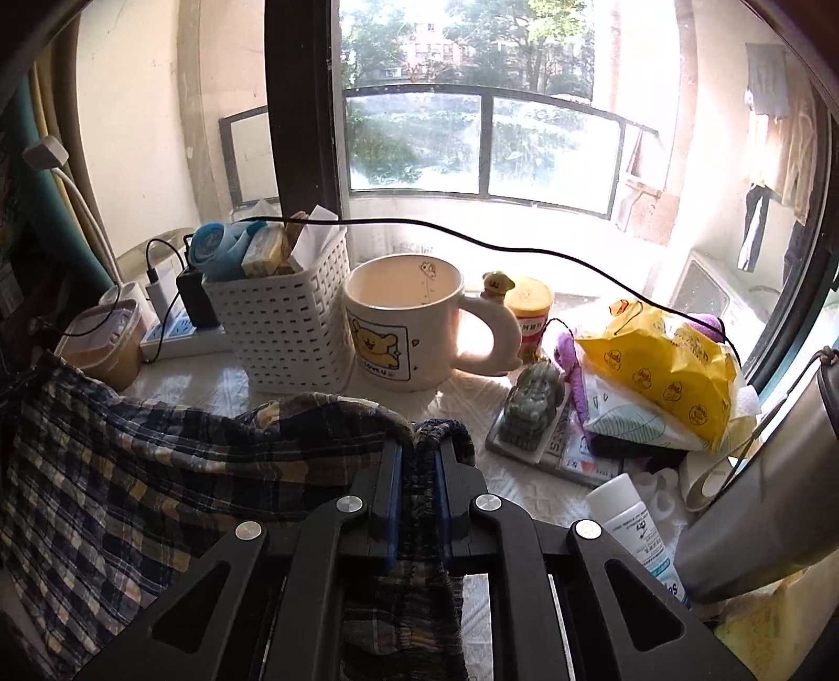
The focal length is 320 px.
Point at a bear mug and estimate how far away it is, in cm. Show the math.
Pixel: (415, 355)
Endpoints: (351, 332), (502, 304)
Size in pixels = sqrt((502 - 351)^2 + (332 - 304)^2) = 154 px
Actual size ≈ 11.6 cm
Depth = focal length * actual size / size in pixels = 320 * 11.6 / 154 = 24.1 cm
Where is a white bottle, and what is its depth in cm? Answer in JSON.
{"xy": [616, 504], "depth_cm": 15.0}
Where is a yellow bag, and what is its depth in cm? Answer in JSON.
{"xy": [651, 351], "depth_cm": 18.9}
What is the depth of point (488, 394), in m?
0.262
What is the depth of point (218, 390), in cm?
27.6
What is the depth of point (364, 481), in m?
0.085
